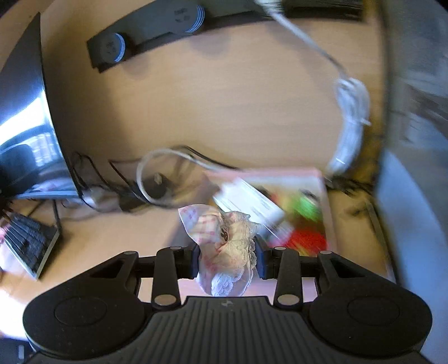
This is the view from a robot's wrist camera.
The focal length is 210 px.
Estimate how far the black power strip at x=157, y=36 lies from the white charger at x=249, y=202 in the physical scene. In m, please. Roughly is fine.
about 0.30 m
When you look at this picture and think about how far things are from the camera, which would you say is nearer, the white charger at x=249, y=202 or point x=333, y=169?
the white charger at x=249, y=202
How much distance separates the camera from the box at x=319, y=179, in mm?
about 278 mm
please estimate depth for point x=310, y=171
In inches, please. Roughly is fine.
about 12 in
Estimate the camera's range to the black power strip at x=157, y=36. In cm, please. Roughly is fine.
about 26 cm
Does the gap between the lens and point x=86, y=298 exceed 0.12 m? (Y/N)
N
